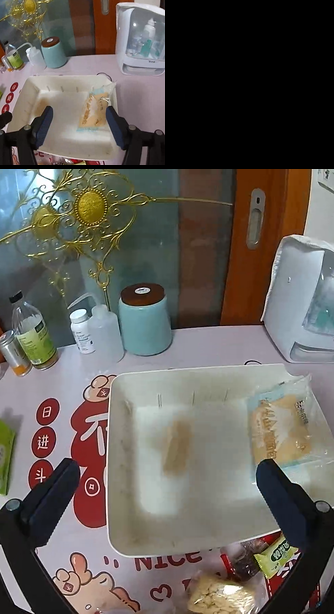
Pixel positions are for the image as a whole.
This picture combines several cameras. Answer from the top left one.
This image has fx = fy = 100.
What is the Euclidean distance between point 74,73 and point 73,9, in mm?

310 millimetres

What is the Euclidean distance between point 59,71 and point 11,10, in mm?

448 millimetres

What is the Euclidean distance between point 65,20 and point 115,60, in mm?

327 millimetres

